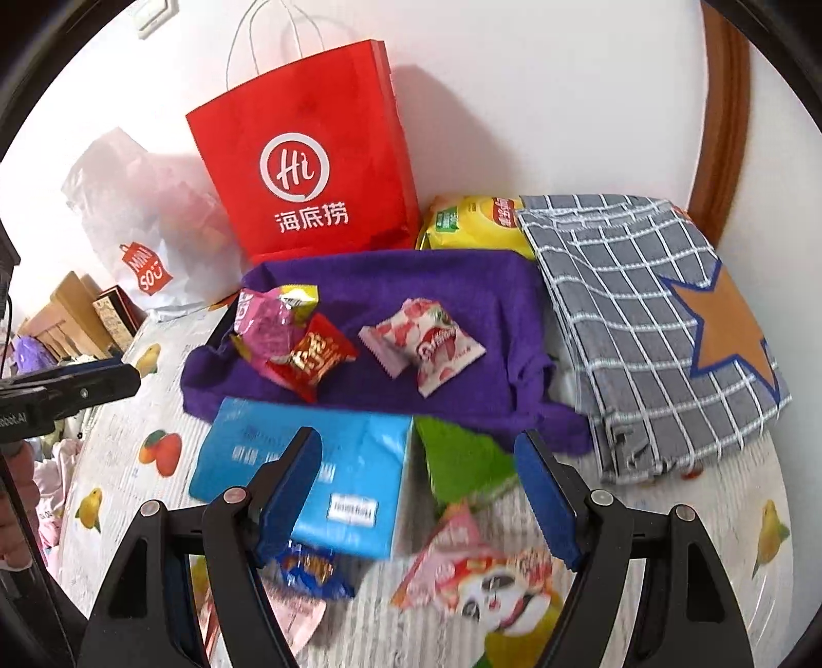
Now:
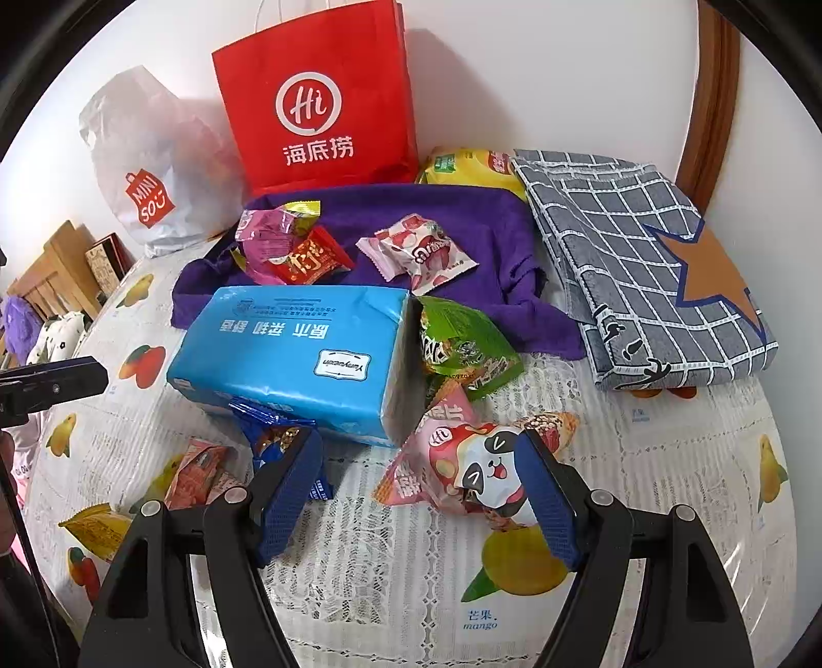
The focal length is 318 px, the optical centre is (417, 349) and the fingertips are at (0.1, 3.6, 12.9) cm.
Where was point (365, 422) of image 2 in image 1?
[376, 556]
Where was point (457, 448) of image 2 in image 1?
[458, 586]
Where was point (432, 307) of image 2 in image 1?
[436, 434]
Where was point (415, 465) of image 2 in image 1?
[423, 587]
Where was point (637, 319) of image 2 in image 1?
[646, 414]
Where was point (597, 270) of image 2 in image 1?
[609, 362]
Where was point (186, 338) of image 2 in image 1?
[200, 456]
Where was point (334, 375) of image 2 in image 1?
[346, 522]
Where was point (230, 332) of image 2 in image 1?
[243, 460]
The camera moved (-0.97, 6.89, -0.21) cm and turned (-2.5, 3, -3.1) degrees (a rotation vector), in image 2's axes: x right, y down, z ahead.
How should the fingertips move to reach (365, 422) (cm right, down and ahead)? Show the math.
Match in image 1: (376, 556)
Lens distortion: too large to triangulate
Estimated depth ≈ 14.7 cm
Right of the camera = (x - centre x) * depth / focal length = (365 - 417) * 14.7 / 318 = -2.4 cm
Down from the camera = (y - centre y) * depth / focal length = (422 - 349) * 14.7 / 318 = 3.4 cm
From the fingertips = (right, down, depth) - fingertips = (-2.4, 3.4, 14.7) - (0.1, 3.6, 12.9) = (-2.5, -0.2, 1.8) cm
Between the fingers? no
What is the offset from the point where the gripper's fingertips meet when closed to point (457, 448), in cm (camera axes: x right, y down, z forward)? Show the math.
Match in image 1: (458, 586)
Lens distortion: too large to triangulate
Estimated depth ≈ 13.2 cm
Right of the camera ≈ 1.7 cm
Down from the camera ≈ 4.3 cm
From the fingertips = (right, down, depth) - fingertips = (1.7, 4.3, 13.2) - (0.1, 3.6, 12.9) = (1.6, 0.7, 0.3) cm
Between the fingers? yes
